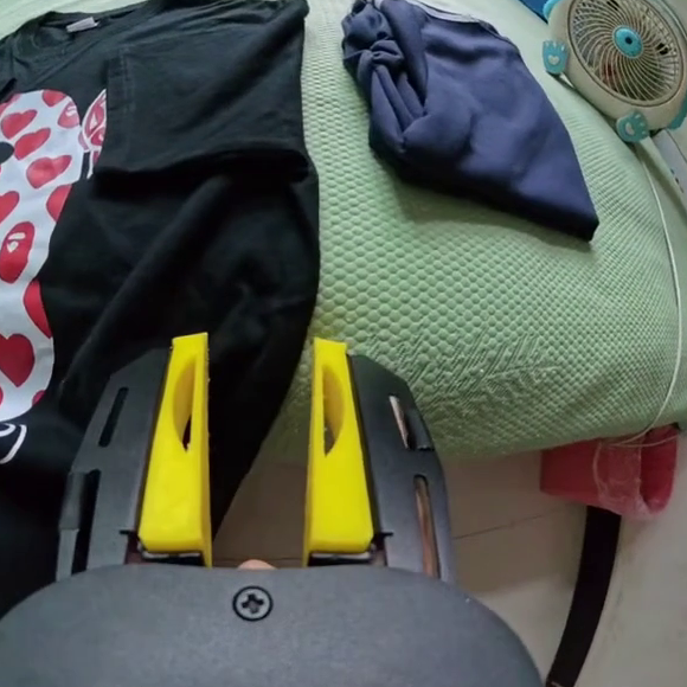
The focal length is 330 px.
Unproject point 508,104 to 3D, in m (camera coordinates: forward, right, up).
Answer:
(0.279, 0.185, 0.242)

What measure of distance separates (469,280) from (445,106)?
0.138m

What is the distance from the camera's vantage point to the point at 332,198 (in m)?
0.215

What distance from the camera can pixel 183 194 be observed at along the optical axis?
18.8 cm

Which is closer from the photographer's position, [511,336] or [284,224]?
[284,224]

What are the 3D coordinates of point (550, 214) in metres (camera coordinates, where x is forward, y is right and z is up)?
(0.269, 0.195, 0.115)

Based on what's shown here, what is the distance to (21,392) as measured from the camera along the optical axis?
14.3cm

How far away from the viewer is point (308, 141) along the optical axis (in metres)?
0.228

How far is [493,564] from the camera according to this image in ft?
2.468

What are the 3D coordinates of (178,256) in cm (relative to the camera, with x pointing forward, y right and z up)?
(17.5, -9.6, 5.3)

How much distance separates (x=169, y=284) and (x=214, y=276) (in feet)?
0.091

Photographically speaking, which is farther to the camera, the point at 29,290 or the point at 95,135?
the point at 95,135

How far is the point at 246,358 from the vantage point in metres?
0.185

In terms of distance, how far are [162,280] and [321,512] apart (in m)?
0.164

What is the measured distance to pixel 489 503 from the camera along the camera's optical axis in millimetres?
788

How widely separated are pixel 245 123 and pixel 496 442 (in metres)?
0.317

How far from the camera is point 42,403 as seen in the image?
0.147 meters

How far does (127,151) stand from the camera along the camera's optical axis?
0.601ft

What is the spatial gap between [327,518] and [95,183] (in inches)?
10.06

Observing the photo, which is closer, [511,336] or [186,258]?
[186,258]

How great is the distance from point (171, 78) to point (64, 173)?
0.132m
